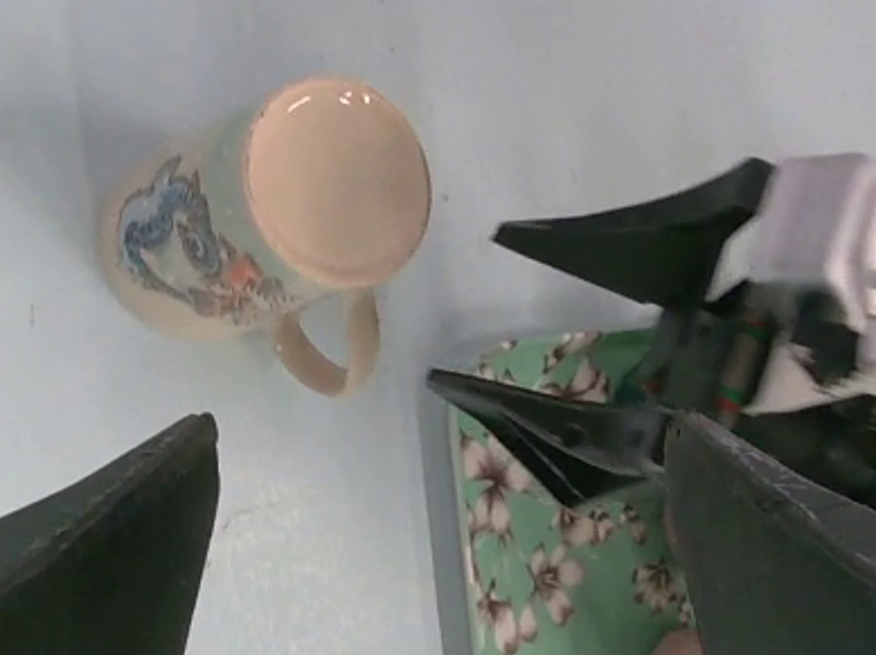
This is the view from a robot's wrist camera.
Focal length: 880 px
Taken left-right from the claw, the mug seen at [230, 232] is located 7 cm to the left.
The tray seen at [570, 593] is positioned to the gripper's right.
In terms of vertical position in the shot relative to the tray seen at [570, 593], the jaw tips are further up.
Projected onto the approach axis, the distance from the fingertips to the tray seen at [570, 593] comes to 13 cm.
